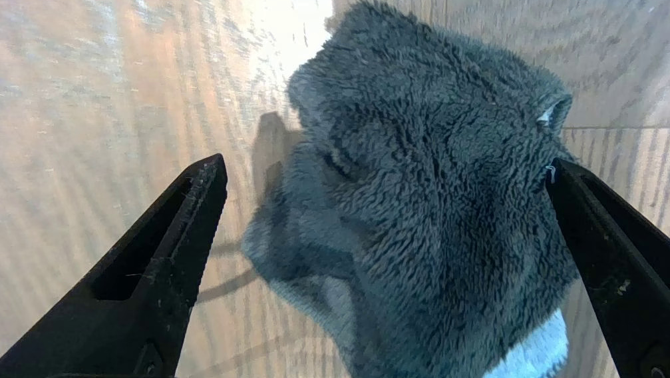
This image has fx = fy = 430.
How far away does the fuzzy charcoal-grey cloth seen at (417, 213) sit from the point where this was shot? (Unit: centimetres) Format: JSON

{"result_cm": 14.3}

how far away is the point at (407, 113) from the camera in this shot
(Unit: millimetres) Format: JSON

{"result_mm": 147}

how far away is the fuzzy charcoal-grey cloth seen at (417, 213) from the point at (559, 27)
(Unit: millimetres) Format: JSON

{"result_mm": 81}

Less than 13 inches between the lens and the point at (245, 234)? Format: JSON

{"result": true}

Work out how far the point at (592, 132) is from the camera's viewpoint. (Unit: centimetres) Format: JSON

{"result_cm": 15.9}

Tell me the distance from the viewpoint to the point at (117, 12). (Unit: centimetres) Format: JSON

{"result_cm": 16.5}

